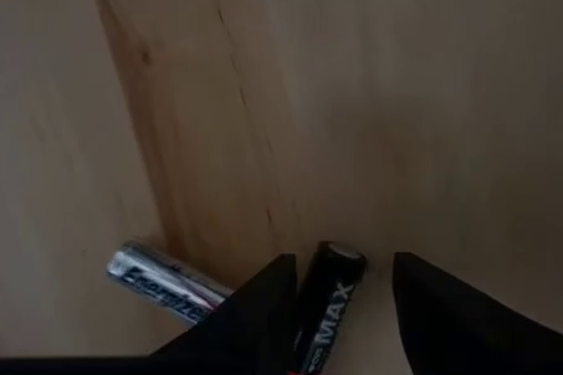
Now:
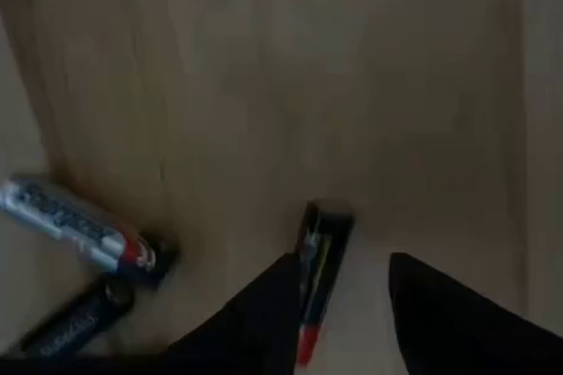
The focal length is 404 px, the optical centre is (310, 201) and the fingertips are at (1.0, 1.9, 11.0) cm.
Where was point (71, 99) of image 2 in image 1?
[183, 161]
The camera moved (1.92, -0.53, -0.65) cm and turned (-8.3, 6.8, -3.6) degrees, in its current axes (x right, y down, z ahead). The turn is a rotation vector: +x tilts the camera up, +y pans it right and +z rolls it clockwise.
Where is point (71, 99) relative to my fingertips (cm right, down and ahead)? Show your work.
In image 1: (183, 161)
Lens distortion: small
With the camera's turn undone = (183, 161) rotated by (8.3, -6.8, 3.6) degrees = (128, 87)
Disparity in x = 128 - 71 = 57 px
Pixels from centre = 128 - 310 = -182 px
Depth = (focal length * move right - pixels from centre * move ahead) / disparity = (404 * 1.92 - (-182) * (-0.65)) / 57 = (775.68 - 118.3) / 57 = 657.38 / 57 = 11.5 cm
Right of the camera = (x - centre x) * depth / focal length = (71 - 310) * 11.5 / 404 = -6.8 cm
Down from the camera = (y - centre y) * depth / focal length = (99 - 201) * 11.5 / 404 = -2.9 cm
From the fingertips = (right, down, depth) - fingertips = (-6.8, -2.9, 11.5) - (1.0, 1.9, 11.0) = (-7.8, -4.8, 0.5) cm
Between the fingers? no
